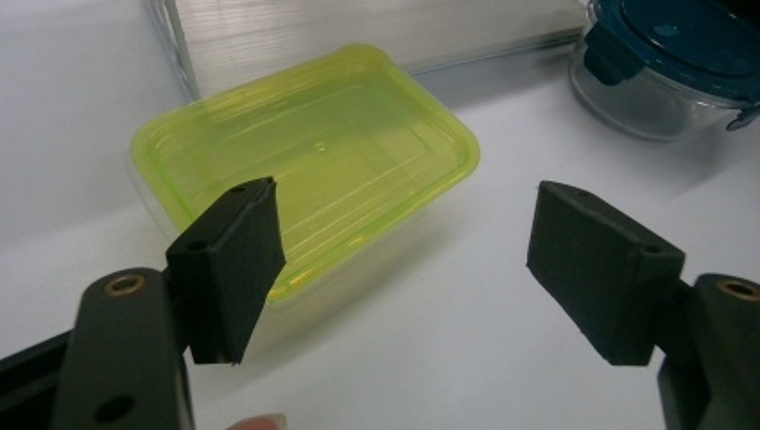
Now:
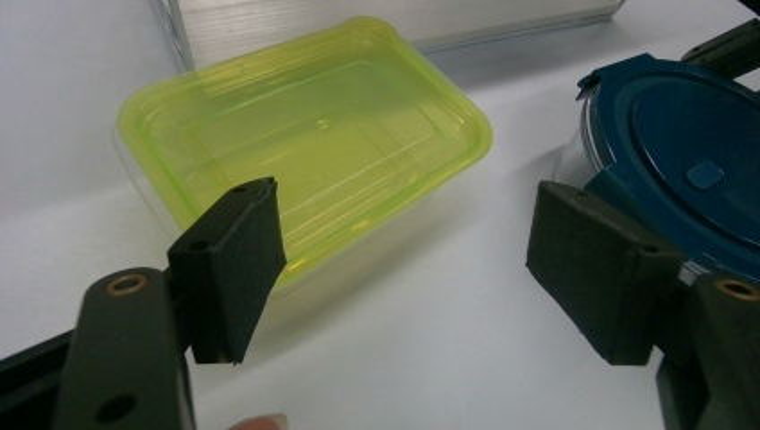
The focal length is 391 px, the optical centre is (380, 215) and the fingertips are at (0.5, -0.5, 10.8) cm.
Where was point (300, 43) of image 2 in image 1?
[298, 71]
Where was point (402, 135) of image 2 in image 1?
[396, 153]
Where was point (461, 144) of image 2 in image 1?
[452, 160]
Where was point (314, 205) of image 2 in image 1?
[314, 222]
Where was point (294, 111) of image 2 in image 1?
[294, 135]
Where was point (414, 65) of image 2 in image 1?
[405, 87]
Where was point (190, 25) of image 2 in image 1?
[195, 55]
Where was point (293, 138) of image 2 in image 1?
[293, 160]
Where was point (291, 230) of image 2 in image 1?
[292, 246]
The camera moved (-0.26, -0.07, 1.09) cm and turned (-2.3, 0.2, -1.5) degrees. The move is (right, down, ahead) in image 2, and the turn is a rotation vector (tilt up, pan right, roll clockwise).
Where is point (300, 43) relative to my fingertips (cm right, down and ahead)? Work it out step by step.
In image 1: (298, 71)
Lens distortion: small
Corrected for the turn = (298, 71) rotated by (2.3, -0.2, 1.5) degrees = (299, 51)
Disparity in y = 51 − 43 = 8 px, too small to triangulate
Estimated depth ≈ 20.0 cm
Right of the camera = (x − centre x) × depth / focal length = (300 − 380) × 20.0 / 391 = -4.1 cm
Down from the camera = (y − centre y) × depth / focal length = (43 − 215) × 20.0 / 391 = -8.8 cm
From the fingertips = (right, down, depth) − fingertips = (-4.1, -8.8, 20.0) − (0.5, -0.5, 10.8) = (-4.6, -8.3, 9.2) cm
If I closed now, would that point be between the fingertips? no
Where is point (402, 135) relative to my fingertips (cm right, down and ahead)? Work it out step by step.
In image 1: (396, 153)
Lens distortion: small
Corrected for the turn = (396, 153) rotated by (2.3, -0.2, 1.5) degrees = (397, 137)
Disparity in x = 397 − 402 = -5 px, too small to triangulate
Estimated depth ≈ 18.8 cm
Right of the camera = (x − centre x) × depth / focal length = (402 − 380) × 18.8 / 391 = 1.1 cm
Down from the camera = (y − centre y) × depth / focal length = (135 − 215) × 18.8 / 391 = -3.8 cm
From the fingertips = (right, down, depth) − fingertips = (1.1, -3.8, 18.8) − (0.5, -0.5, 10.8) = (0.6, -3.3, 8.0) cm
If I closed now, would that point be between the fingertips? no
